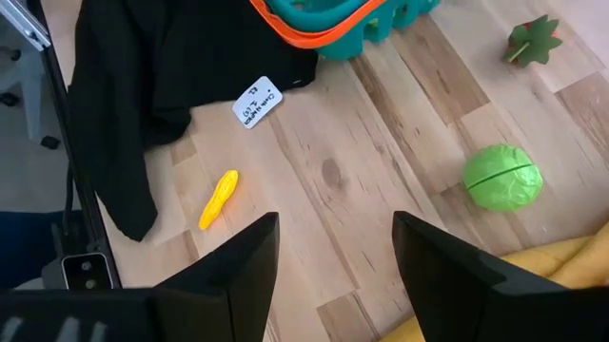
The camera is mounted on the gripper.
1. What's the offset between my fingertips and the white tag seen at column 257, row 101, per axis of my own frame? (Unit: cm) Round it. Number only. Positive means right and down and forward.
-7, -1, 22
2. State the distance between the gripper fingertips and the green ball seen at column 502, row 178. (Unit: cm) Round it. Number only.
17
